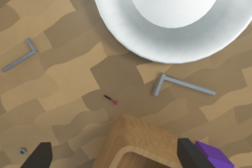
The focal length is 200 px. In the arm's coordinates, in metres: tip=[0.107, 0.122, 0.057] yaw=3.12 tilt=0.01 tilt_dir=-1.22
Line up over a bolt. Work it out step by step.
Bolt: at (111, 100)
Spot straight below the gripper: (113, 89)
Gap right in the picture ≈ -0.003 m
Gap up in the picture ≈ -0.014 m
Picture right, in the arm's axes = (cos(yaw), sin(yaw)) = (cos(3.12), sin(3.12)) = (-1.000, 0.022)
Picture up, in the arm's axes = (-sin(yaw), cos(yaw)) = (-0.022, -1.000)
Move = gap right × picture right + gap up × picture up = -0.003 × (-1.000, 0.022) + (-0.014) × (-0.022, -1.000) = (0.003, 0.014) m
New position = tip + move = (0.107, 0.122) + (0.003, 0.014) = (0.110, 0.136) m
Length of the move = √(0.003² + 0.014²) = 0.014 m
Lined up before the move (within 0.02 m)? 0.014 < 0.02, so yes
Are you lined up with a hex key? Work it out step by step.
Hex key: at (180, 83)
Spot straight below the gripper: (113, 89)
Gap right in the picture ≈ 0.089 m
Gap up in the picture ≈ 0.008 m
Picture right, in the arm's axes = (cos(yaw), sin(yaw)) = (cos(3.12), sin(3.12)) = (-1.000, 0.022)
Picture up, in the arm's axes = (-sin(yaw), cos(yaw)) = (-0.022, -1.000)
Move = gap right × picture right + gap up × picture up = 0.089 × (-1.000, 0.022) + 0.008 × (-0.022, -1.000) = (-0.089, -0.006) m
New position = tip + move = (0.107, 0.122) + (-0.089, -0.006) = (0.018, 0.116) m
Length of the move = √((-0.089)² + (-0.006)²) = 0.089 m
Lined up (within 0.02 m)? 0.089 ≥ 0.02, so no
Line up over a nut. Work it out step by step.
Nut: at (22, 153)
Spot straight below the gripper: (113, 89)
Gap right in the picture ≈ -0.136 m
Gap up in the picture ≈ -0.094 m
Picture right, in the arm's axes = (cos(yaw), sin(yaw)) = (cos(3.12), sin(3.12)) = (-1.000, 0.022)
Picture up, in the arm's axes = (-sin(yaw), cos(yaw)) = (-0.022, -1.000)
Move = gap right × picture right + gap up × picture up = -0.136 × (-1.000, 0.022) + (-0.094) × (-0.022, -1.000) = (0.138, 0.091) m
New position = tip + move = (0.107, 0.122) + (0.138, 0.091) = (0.245, 0.213) m
Length of the move = √(0.138² + 0.091²) = 0.165 m
Lined up before the move (within 0.02 m)? 0.165 ≥ 0.02, so no
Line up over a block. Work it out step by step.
Block: at (214, 155)
Spot straight below the gripper: (113, 89)
Gap right in the picture ≈ 0.131 m
Gap up in the picture ≈ -0.086 m
Picture right, in the arm's axes = (cos(yaw), sin(yaw)) = (cos(3.12), sin(3.12)) = (-1.000, 0.022)
Picture up, in the arm's axes = (-sin(yaw), cos(yaw)) = (-0.022, -1.000)
Move = gap right × picture right + gap up × picture up = 0.131 × (-1.000, 0.022) + (-0.086) × (-0.022, -1.000) = (-0.129, 0.089) m
New position = tip + move = (0.107, 0.122) + (-0.129, 0.089) = (-0.022, 0.211) m
Length of the move = √((-0.129)² + 0.089²) = 0.157 m
Lined up before the move (within 0.02 m)? 0.157 ≥ 0.02, so no
